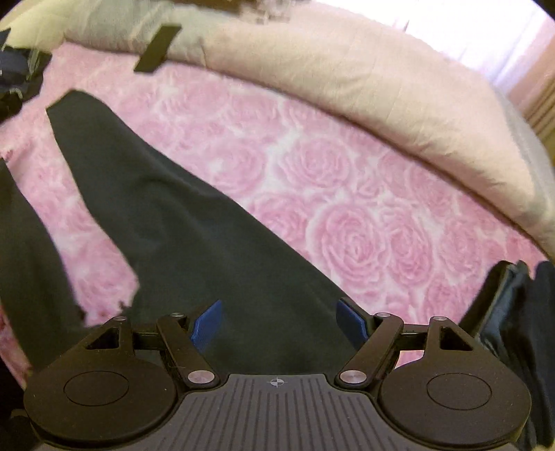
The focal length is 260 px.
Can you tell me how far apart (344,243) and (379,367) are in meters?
0.32

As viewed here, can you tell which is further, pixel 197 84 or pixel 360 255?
pixel 197 84

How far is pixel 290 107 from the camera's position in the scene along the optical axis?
477 mm

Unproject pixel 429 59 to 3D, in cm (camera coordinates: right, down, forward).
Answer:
(53.6, -60.7, 57.5)

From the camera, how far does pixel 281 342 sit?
0.961ft

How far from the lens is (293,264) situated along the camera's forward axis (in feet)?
1.10

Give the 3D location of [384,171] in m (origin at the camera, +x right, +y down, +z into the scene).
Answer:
(0.219, -0.133, 0.448)

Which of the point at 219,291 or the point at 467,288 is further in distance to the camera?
the point at 467,288

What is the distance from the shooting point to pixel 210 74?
1.628ft

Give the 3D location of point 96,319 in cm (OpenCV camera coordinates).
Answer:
(-23.0, 10.5, 27.8)

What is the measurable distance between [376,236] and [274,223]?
163 millimetres

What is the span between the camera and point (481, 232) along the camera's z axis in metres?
0.44

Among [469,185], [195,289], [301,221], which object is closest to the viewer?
[195,289]

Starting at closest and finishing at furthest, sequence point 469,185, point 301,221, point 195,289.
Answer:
1. point 195,289
2. point 301,221
3. point 469,185

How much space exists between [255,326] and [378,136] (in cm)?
44.9

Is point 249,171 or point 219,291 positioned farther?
point 249,171

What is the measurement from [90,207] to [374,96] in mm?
557

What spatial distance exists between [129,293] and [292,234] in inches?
9.39

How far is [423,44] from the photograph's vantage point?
0.64m

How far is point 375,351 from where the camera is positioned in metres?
0.07

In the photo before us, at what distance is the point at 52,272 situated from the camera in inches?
10.75

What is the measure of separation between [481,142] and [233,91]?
579 mm

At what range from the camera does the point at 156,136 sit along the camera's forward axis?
15.93 inches
